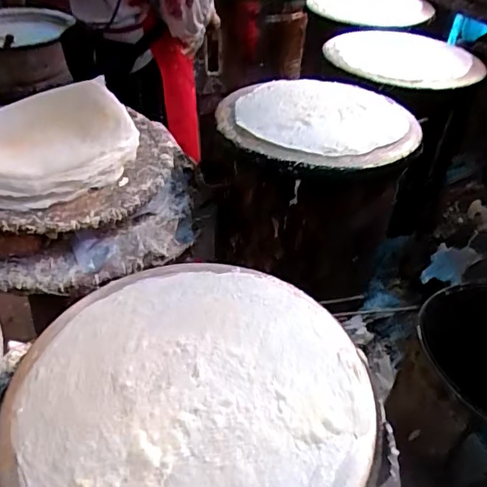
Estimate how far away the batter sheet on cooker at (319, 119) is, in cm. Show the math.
Endpoints: (214, 114), (422, 135)
Actual span ≈ 39.5 cm
Apparent span = √((422 - 214)² + (135 - 114)²) = 209 px
Focal length ≈ 490 px
Depth = focal length × actual span / apparent span = 490 × 39.5 / 209 = 92.6 cm
